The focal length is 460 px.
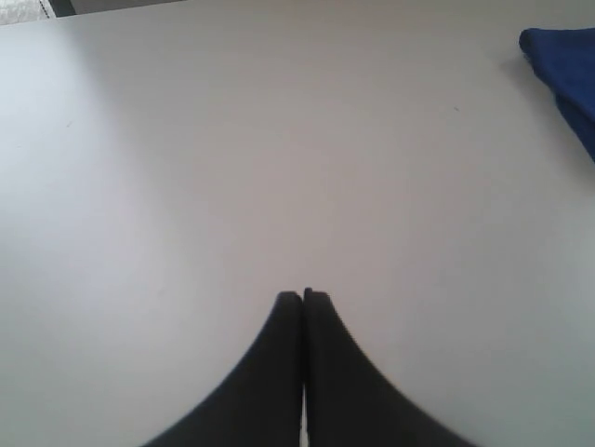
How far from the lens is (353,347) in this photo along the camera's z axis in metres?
0.09

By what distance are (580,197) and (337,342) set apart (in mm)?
282

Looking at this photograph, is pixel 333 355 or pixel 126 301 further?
pixel 126 301

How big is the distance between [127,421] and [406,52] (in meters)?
0.42

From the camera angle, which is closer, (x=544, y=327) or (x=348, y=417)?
(x=348, y=417)

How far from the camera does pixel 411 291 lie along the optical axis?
0.868 feet

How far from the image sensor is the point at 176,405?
0.23 meters

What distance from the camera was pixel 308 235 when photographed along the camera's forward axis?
0.31 metres

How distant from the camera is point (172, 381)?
9.45 inches

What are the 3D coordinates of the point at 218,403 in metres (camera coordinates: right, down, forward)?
(-0.012, 0.031, 0.070)

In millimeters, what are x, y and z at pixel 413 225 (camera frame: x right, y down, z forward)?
(77, 15, 303)

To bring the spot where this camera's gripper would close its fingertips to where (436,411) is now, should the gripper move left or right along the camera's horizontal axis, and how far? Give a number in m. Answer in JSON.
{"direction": "right", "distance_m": 0.064}

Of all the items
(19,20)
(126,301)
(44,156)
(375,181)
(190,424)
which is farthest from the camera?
(19,20)

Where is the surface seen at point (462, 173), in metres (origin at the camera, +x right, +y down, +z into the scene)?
(0.121, -0.021, 0.335)

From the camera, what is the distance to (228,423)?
64 mm

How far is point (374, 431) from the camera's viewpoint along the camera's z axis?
2.42 inches

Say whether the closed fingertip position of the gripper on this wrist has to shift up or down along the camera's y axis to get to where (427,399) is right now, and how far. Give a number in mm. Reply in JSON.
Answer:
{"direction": "down", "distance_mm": 62}

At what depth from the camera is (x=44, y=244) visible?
32.6 cm

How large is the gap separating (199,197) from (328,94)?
0.17 m

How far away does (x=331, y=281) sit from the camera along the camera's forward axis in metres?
0.28

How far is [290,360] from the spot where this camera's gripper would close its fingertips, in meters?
0.04

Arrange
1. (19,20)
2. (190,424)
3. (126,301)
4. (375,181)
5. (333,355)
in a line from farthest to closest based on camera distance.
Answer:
(19,20), (375,181), (126,301), (333,355), (190,424)

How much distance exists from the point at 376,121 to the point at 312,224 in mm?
133

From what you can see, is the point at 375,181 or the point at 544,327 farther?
the point at 375,181

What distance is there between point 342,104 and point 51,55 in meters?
0.39

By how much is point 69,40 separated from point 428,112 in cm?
48.6

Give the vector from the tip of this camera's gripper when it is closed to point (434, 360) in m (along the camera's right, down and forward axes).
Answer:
(0.068, 0.048, 0.114)
